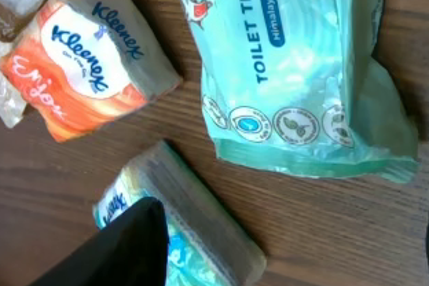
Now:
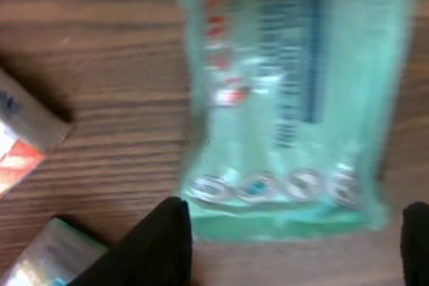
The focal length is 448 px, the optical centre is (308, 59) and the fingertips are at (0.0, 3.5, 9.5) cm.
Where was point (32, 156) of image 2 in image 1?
[137, 98]
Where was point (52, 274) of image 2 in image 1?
[142, 184]
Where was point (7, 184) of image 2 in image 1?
[121, 112]
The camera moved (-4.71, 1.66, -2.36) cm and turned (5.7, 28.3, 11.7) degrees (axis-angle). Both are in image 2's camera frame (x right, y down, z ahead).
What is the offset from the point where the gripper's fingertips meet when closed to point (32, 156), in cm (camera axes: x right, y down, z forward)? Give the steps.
Same point in image 1: (137, 98)
Lens distortion: small
With the camera's turn undone = (137, 98) rotated by (-5.7, -28.3, -11.7) degrees = (-192, 250)
Shift in x = -192 - 32 = -224 px
Pixels from centre = -192 - 308 = -500 px
Depth = (focal length × move right - pixels from centre × move ahead) / shift = (448 × (-4.71) - (-500) × (-2.36)) / (-224) = (-2110.08 - 1180) / (-224) = -3290.08 / (-224) = 14.7 cm
Right of the camera = (x - centre x) × depth / focal length = (32 - 308) × 14.7 / 448 = -9.1 cm
Down from the camera = (y - centre y) × depth / focal length = (156 - 59) × 14.7 / 448 = 3.2 cm
Offset = (right, down, depth) - fingertips = (-9.1, 3.2, 14.7) - (0.0, 3.5, 9.5) = (-9.1, -0.3, 5.2) cm
Between the fingers? no
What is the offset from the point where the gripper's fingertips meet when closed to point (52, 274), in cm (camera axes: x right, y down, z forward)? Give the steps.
Same point in image 1: (142, 184)
Lens distortion: small
With the camera's turn undone = (142, 184) rotated by (-5.7, -28.3, -11.7) degrees = (-161, 372)
Shift in x = -161 - 52 = -213 px
Pixels from centre = -161 - 308 = -469 px
Depth = (focal length × move right - pixels from centre × move ahead) / shift = (448 × (-4.71) - (-469) × (-2.36)) / (-213) = (-2110.08 - 1106.84) / (-213) = -3216.92 / (-213) = 15.1 cm
Right of the camera = (x - centre x) × depth / focal length = (52 - 308) × 15.1 / 448 = -8.6 cm
Down from the camera = (y - centre y) × depth / focal length = (274 - 59) × 15.1 / 448 = 7.2 cm
Offset = (right, down, depth) - fingertips = (-8.6, 7.2, 15.1) - (0.0, 3.5, 9.5) = (-8.6, 3.7, 5.6) cm
Between the fingers? no
